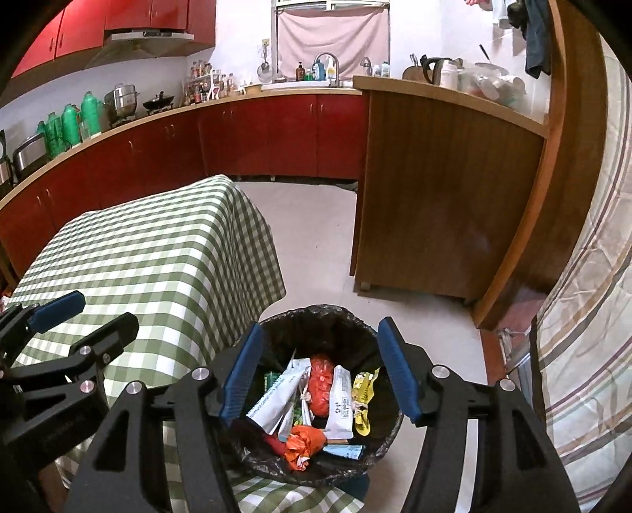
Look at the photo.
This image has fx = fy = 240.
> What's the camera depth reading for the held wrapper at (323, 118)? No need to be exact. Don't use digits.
not visible
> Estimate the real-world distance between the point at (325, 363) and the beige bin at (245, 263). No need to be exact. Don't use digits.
no beige bin in view
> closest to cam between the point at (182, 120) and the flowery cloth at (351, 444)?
flowery cloth not visible
> Locate the bin with one point.
(327, 315)
